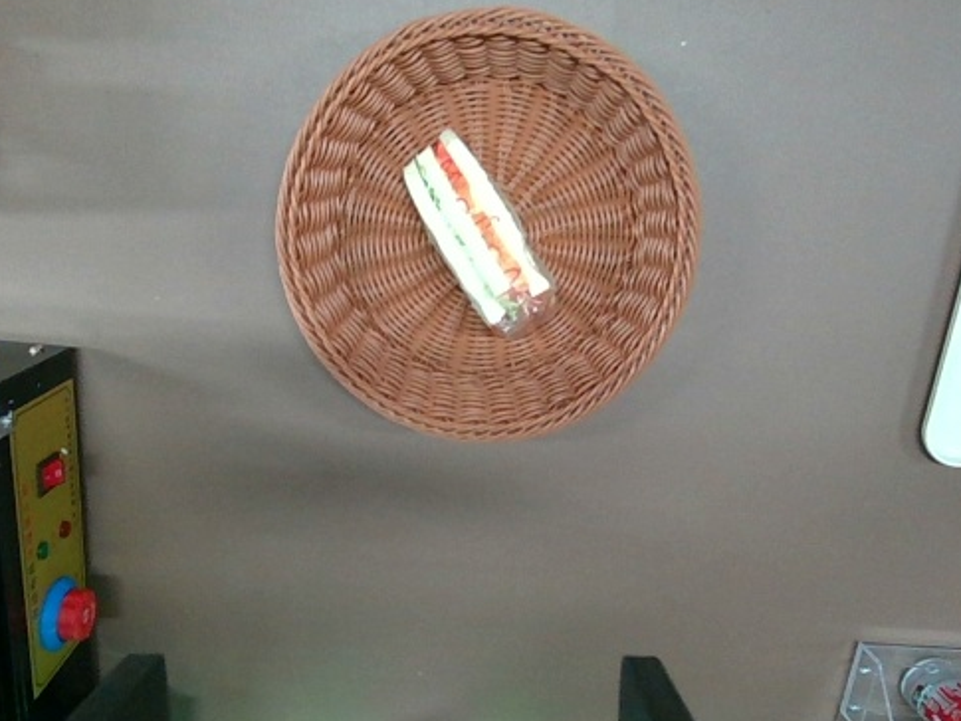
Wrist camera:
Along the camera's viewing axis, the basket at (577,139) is 55.2 cm out.
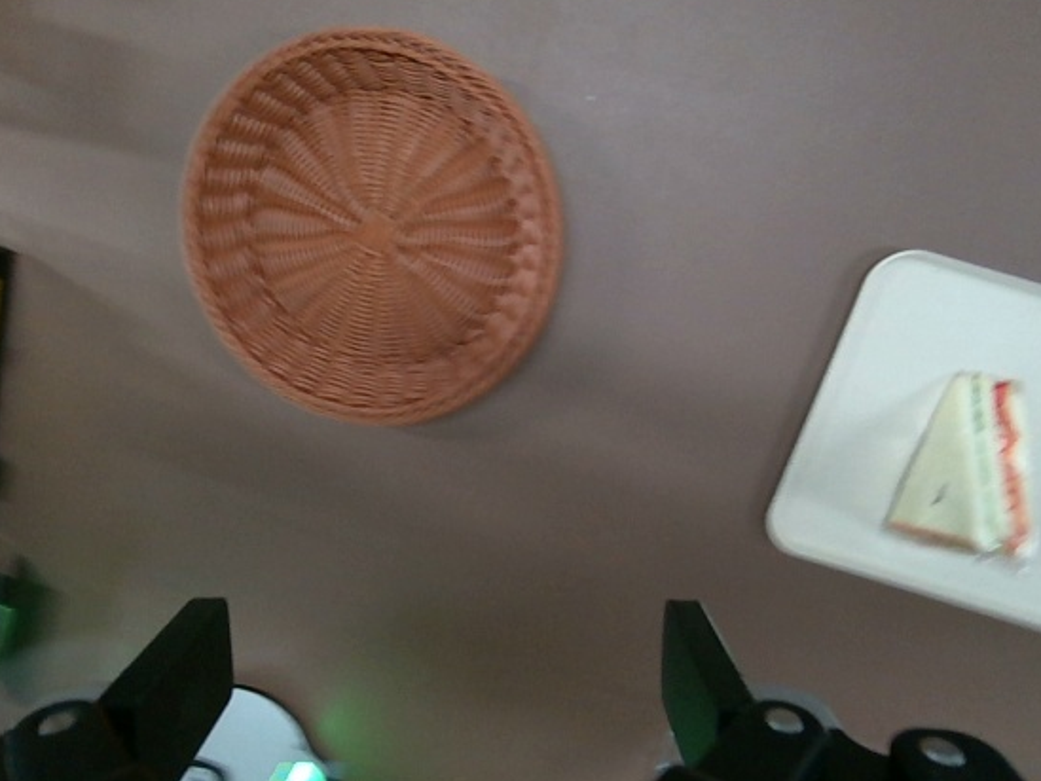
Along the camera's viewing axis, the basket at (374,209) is 58.5 cm out.
